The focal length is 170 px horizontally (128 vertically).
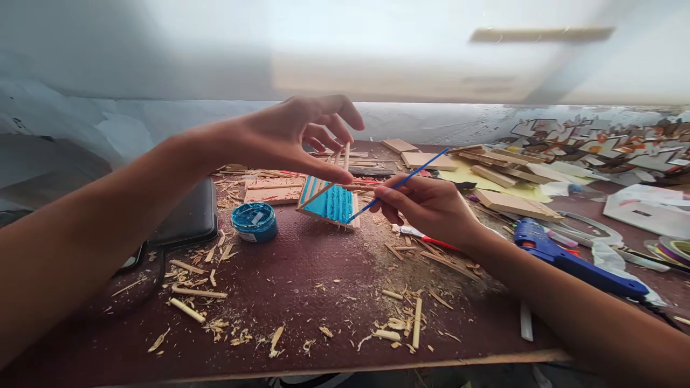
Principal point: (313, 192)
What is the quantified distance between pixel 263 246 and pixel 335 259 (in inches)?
3.92

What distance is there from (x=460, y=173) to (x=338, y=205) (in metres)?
0.362

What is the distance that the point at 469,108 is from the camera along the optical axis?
55.1cm

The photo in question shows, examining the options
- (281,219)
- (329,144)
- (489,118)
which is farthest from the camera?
(489,118)

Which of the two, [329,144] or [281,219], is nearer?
[329,144]

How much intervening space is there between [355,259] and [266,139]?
0.707ft

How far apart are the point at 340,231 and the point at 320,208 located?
0.209ft

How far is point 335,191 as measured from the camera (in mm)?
283

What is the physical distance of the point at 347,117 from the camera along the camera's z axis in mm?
166

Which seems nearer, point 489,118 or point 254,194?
point 254,194

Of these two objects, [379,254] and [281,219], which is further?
[281,219]

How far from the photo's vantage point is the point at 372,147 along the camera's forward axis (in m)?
0.551

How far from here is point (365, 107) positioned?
1.675ft

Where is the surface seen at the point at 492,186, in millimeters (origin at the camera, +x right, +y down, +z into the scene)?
(386, -18, 377)

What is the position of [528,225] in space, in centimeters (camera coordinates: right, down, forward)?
(33.4, 6.8, 27.1)

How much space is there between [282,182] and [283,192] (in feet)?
0.129

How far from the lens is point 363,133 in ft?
1.923

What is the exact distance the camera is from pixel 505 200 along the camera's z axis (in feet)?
1.027

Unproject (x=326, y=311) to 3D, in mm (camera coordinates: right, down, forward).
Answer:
(13, 162, 178)

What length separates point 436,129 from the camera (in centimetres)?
60.8

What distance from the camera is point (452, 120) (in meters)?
0.581

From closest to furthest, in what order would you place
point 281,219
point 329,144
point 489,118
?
point 329,144, point 281,219, point 489,118

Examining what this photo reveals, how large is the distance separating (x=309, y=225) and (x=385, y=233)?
11.8 centimetres
